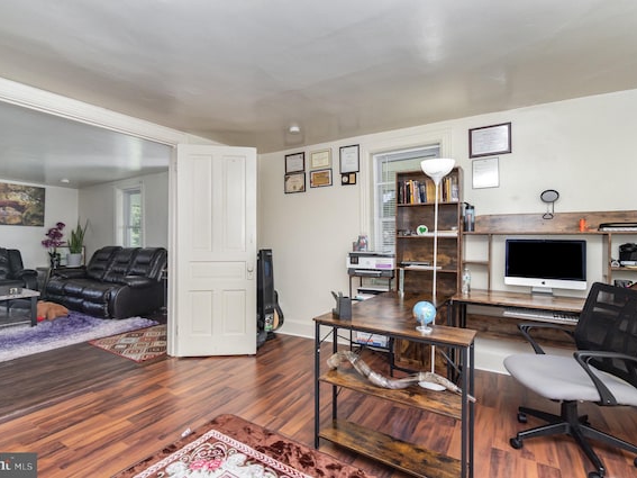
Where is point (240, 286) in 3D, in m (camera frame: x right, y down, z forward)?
(-0.81, 0.49, 3.44)

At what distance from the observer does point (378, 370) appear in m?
3.12

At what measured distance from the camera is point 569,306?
2.36 metres

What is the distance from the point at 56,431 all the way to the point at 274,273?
265 cm

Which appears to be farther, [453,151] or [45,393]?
[453,151]

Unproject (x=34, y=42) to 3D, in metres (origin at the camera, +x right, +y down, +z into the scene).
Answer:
(-1.67, -1.15, 1.93)

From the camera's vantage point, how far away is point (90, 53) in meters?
2.05

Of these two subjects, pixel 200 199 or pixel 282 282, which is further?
pixel 282 282

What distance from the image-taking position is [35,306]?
4.34 meters

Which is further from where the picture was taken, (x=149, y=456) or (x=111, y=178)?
(x=111, y=178)

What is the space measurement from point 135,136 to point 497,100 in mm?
3319

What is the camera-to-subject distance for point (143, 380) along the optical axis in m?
2.83

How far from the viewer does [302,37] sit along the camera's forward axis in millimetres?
1906

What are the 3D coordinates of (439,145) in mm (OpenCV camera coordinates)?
(1234, -949, 3346)

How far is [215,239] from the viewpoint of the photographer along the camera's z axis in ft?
11.3

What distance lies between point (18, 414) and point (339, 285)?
2.90 metres

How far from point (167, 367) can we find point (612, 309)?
3.50 meters

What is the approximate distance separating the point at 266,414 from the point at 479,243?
2362 millimetres

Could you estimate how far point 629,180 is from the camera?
2.57 m

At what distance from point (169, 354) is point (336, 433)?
2214mm

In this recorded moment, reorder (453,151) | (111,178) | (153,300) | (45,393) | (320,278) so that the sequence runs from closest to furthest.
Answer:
(45,393), (453,151), (320,278), (153,300), (111,178)

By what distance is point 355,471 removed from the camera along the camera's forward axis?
1.71 m

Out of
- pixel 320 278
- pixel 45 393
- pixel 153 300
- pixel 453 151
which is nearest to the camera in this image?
pixel 45 393
